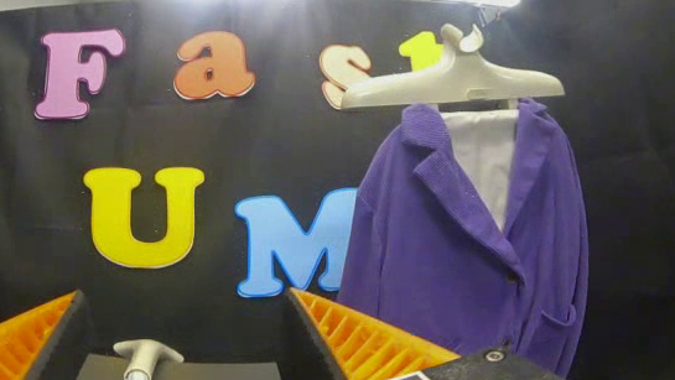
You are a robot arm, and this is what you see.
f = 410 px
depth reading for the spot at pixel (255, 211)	1.019 m
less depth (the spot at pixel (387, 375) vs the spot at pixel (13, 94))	the spot at pixel (387, 375)
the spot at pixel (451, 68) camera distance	0.591 m
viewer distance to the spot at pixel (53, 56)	0.859 m
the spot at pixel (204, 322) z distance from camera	0.946 m
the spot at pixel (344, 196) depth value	1.086 m
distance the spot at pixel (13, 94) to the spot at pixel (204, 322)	0.881 m
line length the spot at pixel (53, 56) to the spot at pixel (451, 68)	1.015 m
